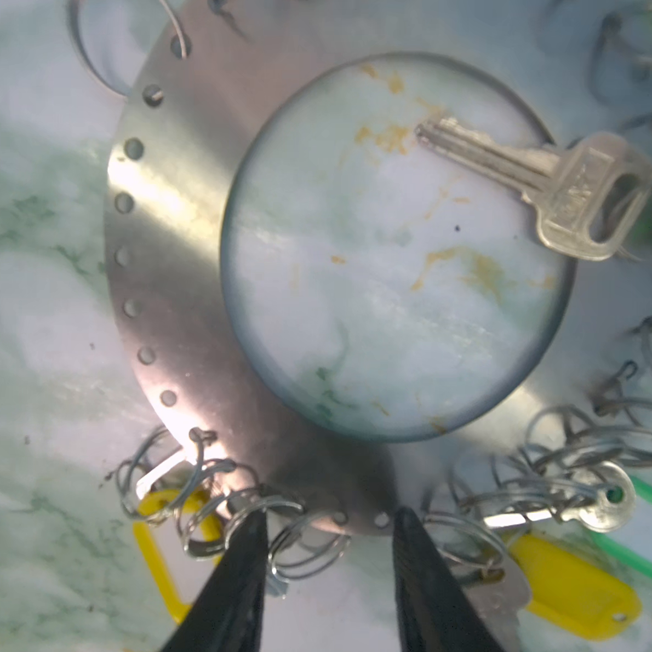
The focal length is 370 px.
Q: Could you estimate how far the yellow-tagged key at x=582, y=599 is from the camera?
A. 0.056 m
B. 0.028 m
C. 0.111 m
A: C.
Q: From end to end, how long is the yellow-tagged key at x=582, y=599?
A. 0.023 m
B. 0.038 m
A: B.
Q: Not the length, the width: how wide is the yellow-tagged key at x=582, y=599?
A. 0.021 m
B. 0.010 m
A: A.
